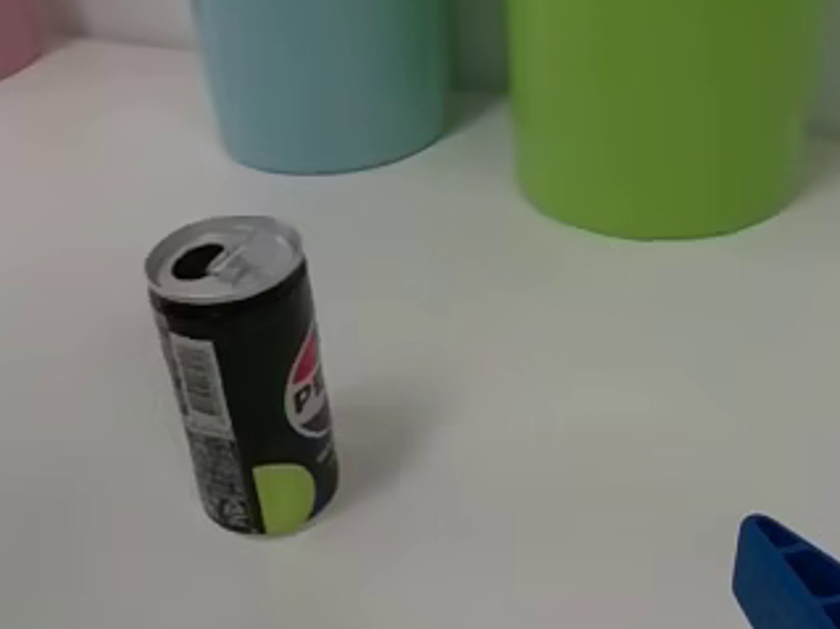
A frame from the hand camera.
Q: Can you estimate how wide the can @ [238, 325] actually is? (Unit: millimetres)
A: approx. 48 mm
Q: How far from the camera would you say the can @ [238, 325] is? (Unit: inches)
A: approx. 12.6 in
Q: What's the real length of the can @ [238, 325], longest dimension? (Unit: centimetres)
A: approx. 11.2 cm
